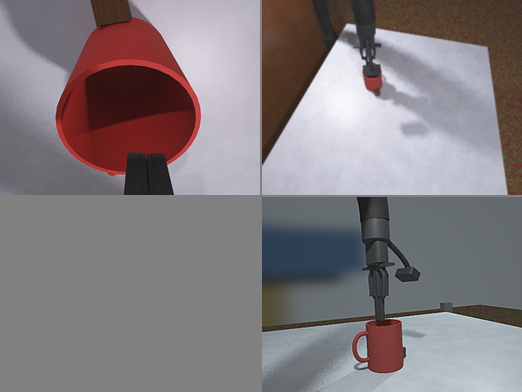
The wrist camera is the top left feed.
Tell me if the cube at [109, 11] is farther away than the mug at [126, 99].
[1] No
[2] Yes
1
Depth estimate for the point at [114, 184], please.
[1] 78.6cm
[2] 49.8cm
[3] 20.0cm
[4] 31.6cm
4
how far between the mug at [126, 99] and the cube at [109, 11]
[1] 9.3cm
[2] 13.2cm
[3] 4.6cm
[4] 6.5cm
1
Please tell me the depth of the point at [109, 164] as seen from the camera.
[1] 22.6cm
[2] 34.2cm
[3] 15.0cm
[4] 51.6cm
3
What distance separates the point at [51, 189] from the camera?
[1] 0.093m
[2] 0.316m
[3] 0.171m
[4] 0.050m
2
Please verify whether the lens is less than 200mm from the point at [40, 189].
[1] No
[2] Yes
1
